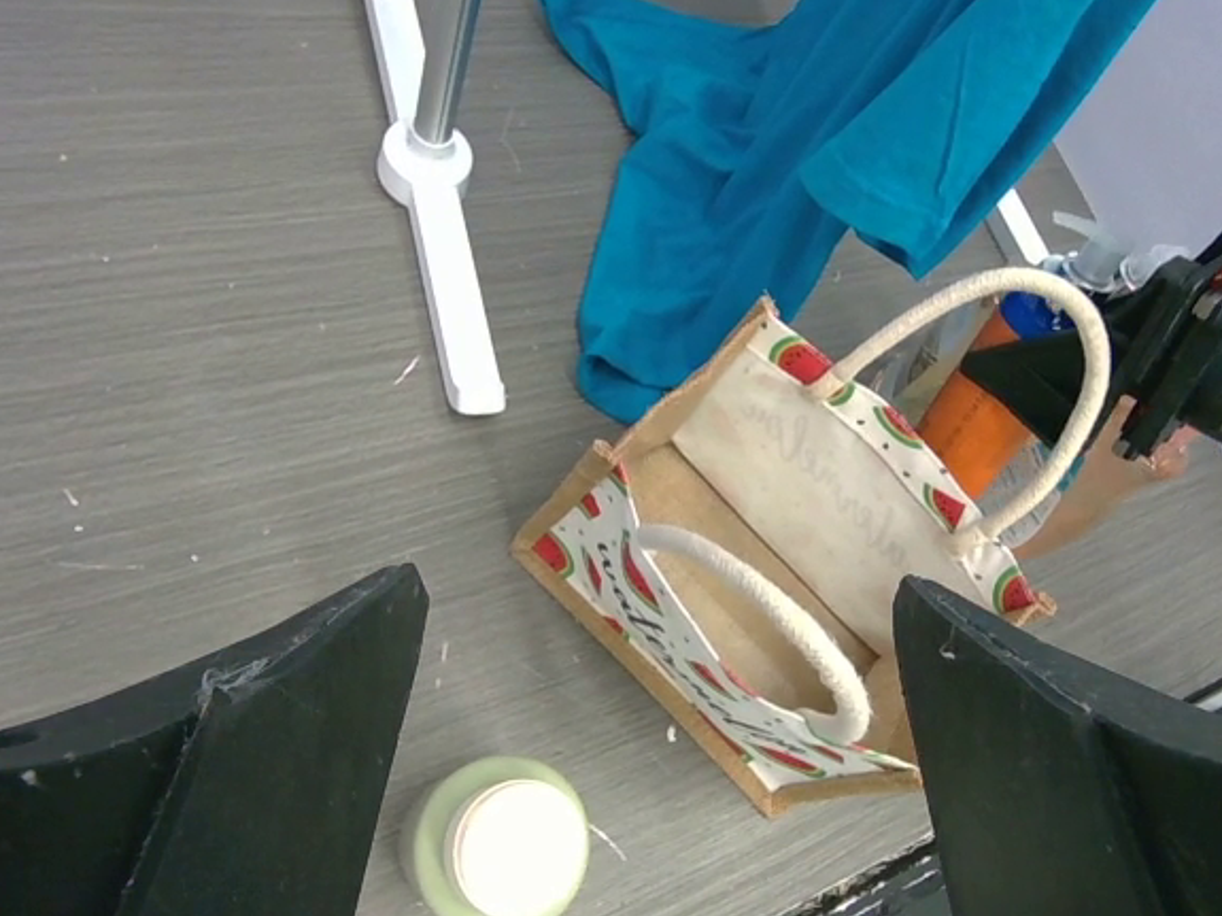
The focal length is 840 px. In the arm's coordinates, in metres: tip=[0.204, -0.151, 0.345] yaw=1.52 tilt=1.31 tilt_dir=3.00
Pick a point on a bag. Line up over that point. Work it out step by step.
Bag: pixel (734, 481)
Going straight down, the gripper lands at: (459, 762)
Gap right in the image ≈ 0.148 m
Gap up in the image ≈ 0.173 m
Image right, in the arm's axes = (cos(yaw), sin(yaw)) = (cos(1.52), sin(1.52)) = (0.051, 0.999)
Image up, in the arm's axes = (-sin(yaw), cos(yaw)) = (-0.999, 0.051)
Move = gap right · image right + gap up · image up = 0.148 · (0.051, 0.999) + 0.173 · (-0.999, 0.051) = (-0.165, 0.157) m
Goal = tip + move = (0.204, -0.151) + (-0.165, 0.157) = (0.039, 0.006) m
Length of the move = √((-0.165)² + 0.157²) = 0.228 m
Lined up before the move (within 0.02 m)? 0.228 ≥ 0.02, so no
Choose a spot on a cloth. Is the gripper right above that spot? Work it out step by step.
Cloth: pixel (878, 113)
Going straight down, the gripper lands at: (459, 762)
Gap right in the image ≈ 0.118 m
Gap up in the image ≈ 0.238 m
Image right, in the arm's axes = (cos(yaw), sin(yaw)) = (cos(1.52), sin(1.52)) = (0.051, 0.999)
Image up, in the arm's axes = (-sin(yaw), cos(yaw)) = (-0.999, 0.051)
Move = gap right · image right + gap up · image up = 0.118 · (0.051, 0.999) + 0.238 · (-0.999, 0.051) = (-0.232, 0.130) m
Goal = tip + move = (0.204, -0.151) + (-0.232, 0.130) = (-0.028, -0.021) m
Length of the move = √((-0.232)² + 0.130²) = 0.266 m
Lined up (within 0.02 m)? 0.266 ≥ 0.02, so no
